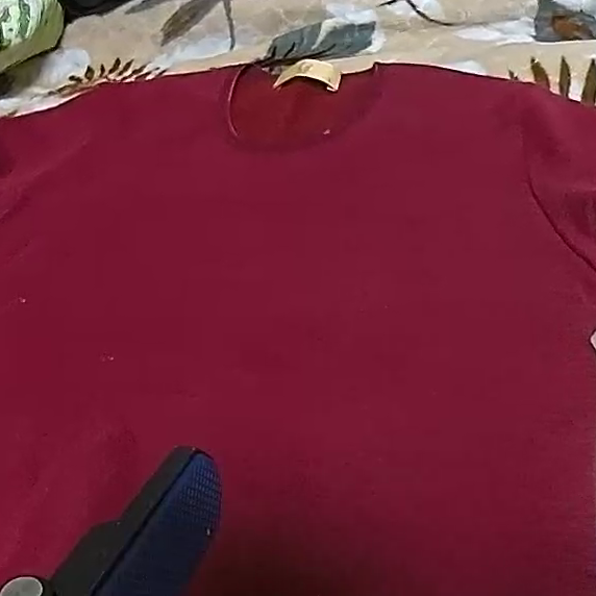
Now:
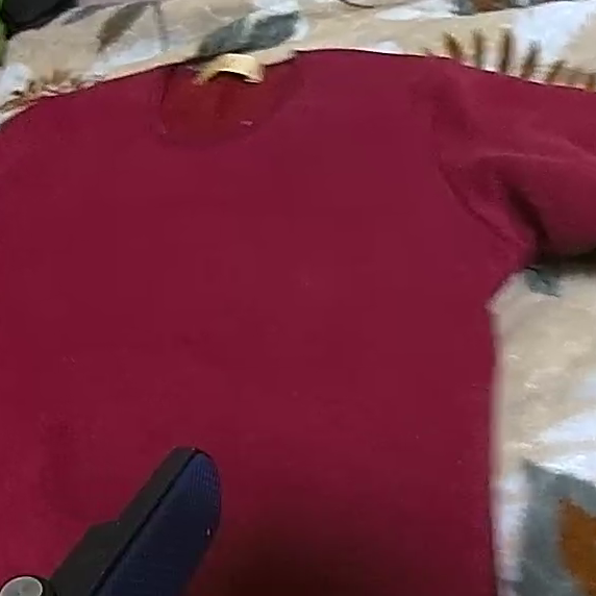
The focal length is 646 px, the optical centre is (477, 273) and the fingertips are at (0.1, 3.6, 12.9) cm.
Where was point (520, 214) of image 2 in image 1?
out of view
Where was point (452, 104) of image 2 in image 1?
[542, 131]
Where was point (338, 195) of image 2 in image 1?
[427, 216]
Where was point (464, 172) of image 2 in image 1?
[558, 203]
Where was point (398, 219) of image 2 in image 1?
[492, 246]
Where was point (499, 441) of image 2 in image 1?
out of view
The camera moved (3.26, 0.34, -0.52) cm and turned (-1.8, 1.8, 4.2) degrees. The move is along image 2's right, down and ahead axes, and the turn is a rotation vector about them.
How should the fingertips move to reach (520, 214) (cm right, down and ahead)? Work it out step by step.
Same point in image 1: out of view, so can't triangulate
Depth by eye ≈ 28.8 cm
Right of the camera = (x − centre x) × depth / focal length = (520 − 477) × 28.8 / 646 = 1.9 cm
Down from the camera = (y − centre y) × depth / focal length = (214 − 273) × 28.8 / 646 = -2.6 cm
Offset = (right, down, depth) − fingertips = (1.9, -2.6, 28.8) − (0.1, 3.6, 12.9) = (1.8, -6.2, 15.9) cm
Between the fingers? no
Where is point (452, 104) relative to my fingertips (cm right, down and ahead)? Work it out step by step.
Same point in image 1: (542, 131)
Lens distortion: small
With the camera's turn undone = (542, 131) rotated by (1.8, -1.8, -4.2) degrees = (511, 106)
Disparity in x = 511 − 452 = 59 px
Pixels from centre = 511 − 477 = 34 px
Depth = (focal length × move right − pixels from centre × move ahead) / disparity = (646 × 3.26 − 34 × (-0.52)) / 59 = (2105.96 − (-17.68)) / 59 = 2123.64 / 59 = 36.0 cm
Right of the camera ≈ -1.4 cm
Down from the camera ≈ -9.7 cm
Offset = (right, down, depth) − fingertips = (-1.4, -9.7, 36.0) − (0.1, 3.6, 12.9) = (-1.5, -13.3, 23.1) cm
Between the fingers? no
